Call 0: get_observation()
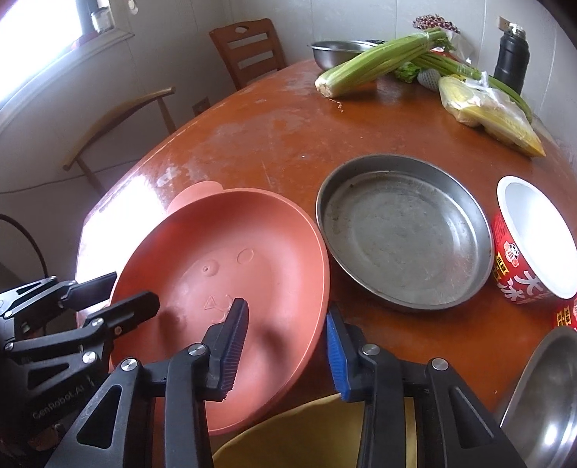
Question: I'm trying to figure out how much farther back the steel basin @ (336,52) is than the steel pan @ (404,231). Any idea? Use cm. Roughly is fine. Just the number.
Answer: 18

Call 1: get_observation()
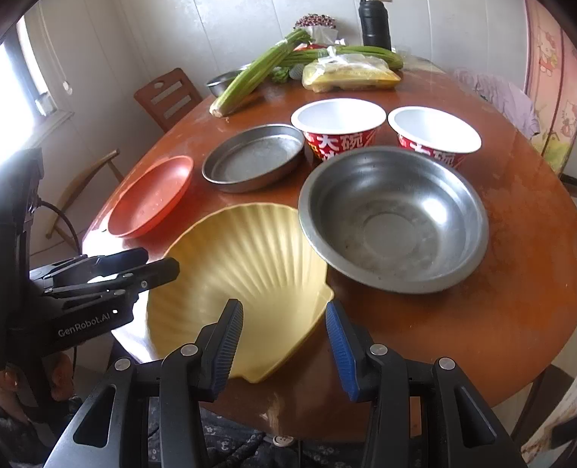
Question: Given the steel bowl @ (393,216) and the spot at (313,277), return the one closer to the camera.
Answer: spot at (313,277)

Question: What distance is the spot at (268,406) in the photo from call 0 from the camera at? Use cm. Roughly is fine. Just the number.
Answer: 8

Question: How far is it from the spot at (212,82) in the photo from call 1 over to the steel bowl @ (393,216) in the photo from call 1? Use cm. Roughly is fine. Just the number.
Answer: 65

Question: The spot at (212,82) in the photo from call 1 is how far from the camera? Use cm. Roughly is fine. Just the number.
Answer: 56

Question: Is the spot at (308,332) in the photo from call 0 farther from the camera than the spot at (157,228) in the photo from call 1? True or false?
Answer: false

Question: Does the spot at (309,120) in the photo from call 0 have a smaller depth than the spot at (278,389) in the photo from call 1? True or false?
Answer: false

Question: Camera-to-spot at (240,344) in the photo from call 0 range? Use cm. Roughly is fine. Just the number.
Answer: 9

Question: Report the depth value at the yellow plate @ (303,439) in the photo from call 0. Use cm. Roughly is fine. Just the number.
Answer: 8

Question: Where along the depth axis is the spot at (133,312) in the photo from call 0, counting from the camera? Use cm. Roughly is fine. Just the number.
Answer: 11

